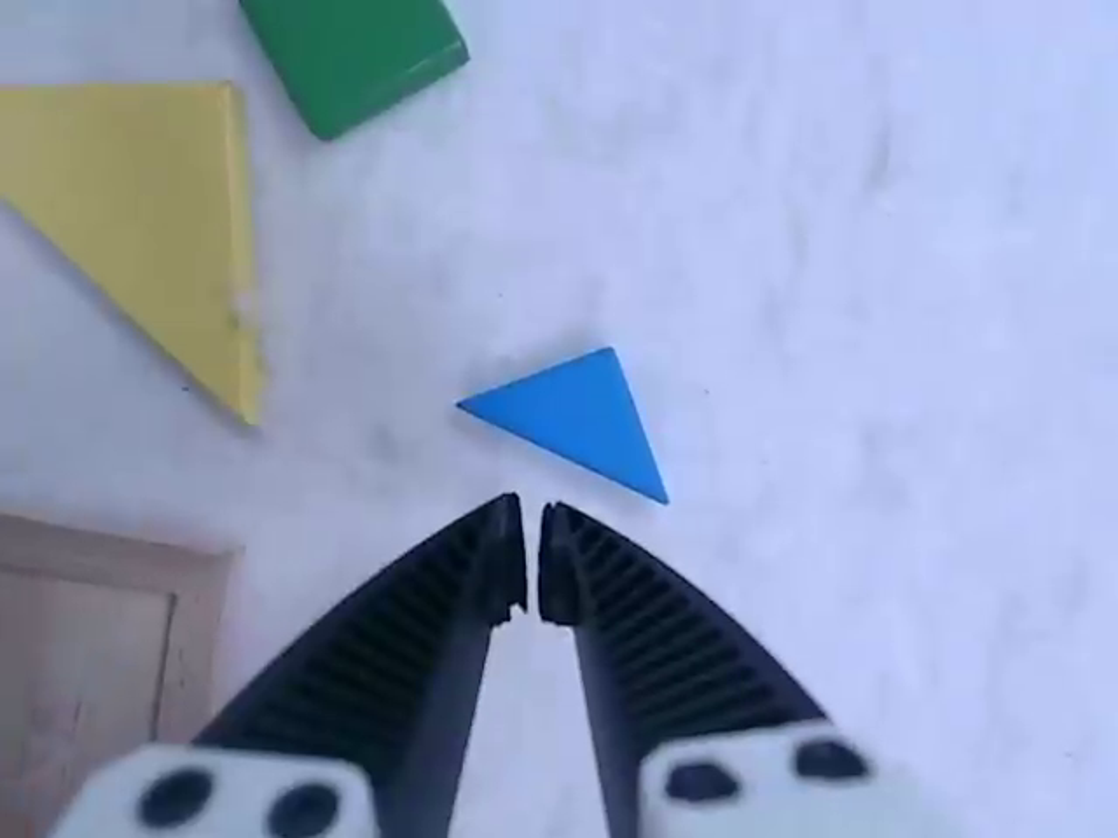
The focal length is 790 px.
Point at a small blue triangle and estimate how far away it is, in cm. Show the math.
Position in the image: (572, 409)
Endpoints: (562, 455), (612, 349)
Size in pixels = √((612 - 562)² + (455 - 349)²) = 117 px
Physical size ≈ 2.4 cm
Distance = focal length × physical size / size in pixels = 790 × 2.4 / 117 = 16.2 cm
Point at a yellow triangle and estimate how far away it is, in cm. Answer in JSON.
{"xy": [126, 173], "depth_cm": 16.1}
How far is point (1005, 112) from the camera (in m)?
0.165
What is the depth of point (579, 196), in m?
0.166
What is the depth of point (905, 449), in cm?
16.7
